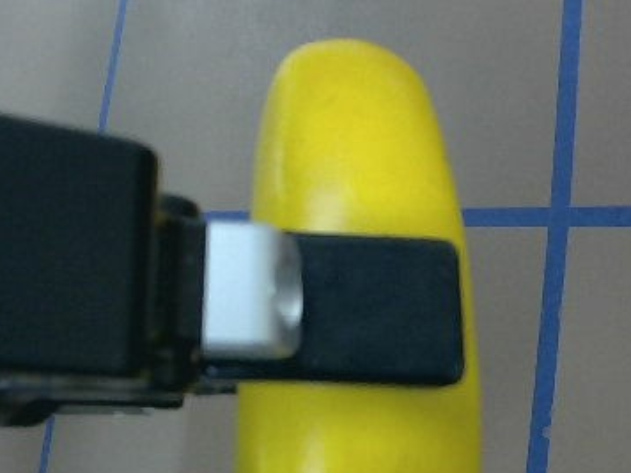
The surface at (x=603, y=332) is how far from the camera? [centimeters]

Depth: 38.4 centimeters.

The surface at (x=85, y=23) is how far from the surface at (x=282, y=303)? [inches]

Roughly 26.3 inches in a straight line.

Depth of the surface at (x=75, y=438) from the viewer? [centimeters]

Roughly 61.7 centimeters from the viewpoint.

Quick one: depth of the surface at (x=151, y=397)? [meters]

I'd estimate 0.118 meters.

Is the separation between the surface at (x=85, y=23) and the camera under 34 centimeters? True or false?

False.

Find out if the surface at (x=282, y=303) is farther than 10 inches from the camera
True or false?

False.

